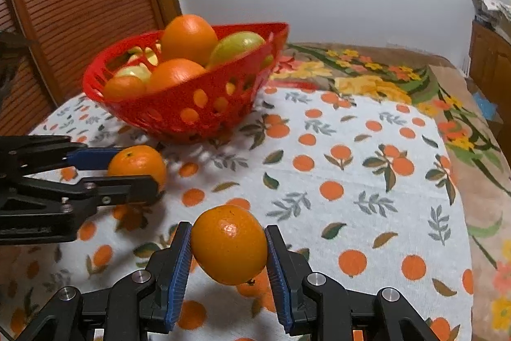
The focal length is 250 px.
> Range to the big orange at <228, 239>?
That's 10.2 centimetres.
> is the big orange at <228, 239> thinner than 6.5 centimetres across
Yes.
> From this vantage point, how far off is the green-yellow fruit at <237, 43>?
Around 21.8 centimetres.
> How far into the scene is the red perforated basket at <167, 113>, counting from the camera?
That's 19.8 centimetres.
